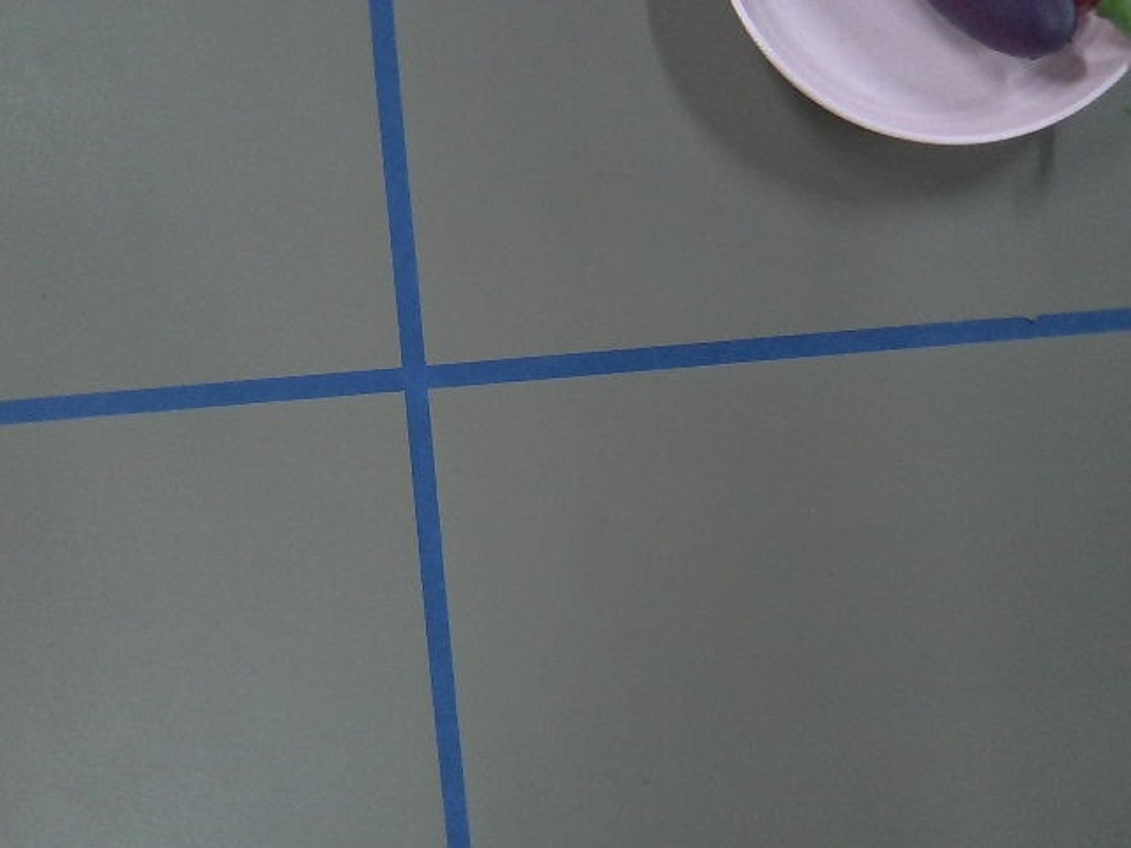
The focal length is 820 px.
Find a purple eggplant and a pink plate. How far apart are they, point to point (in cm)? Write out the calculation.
Purple eggplant: pixel (1018, 27), depth ≈ 31.6 cm
Pink plate: pixel (880, 62), depth ≈ 34.5 cm
Difference across the image ≈ 4.3 cm
Depth difference = 34.5 - 31.6 = 2.9 cm
Straight-line distance = √(difference across the image² + depth difference²) = √(4.3² + 2.9²) = 5.2 cm
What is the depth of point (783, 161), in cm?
35.1
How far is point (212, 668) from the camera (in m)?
0.353
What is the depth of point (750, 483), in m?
0.357
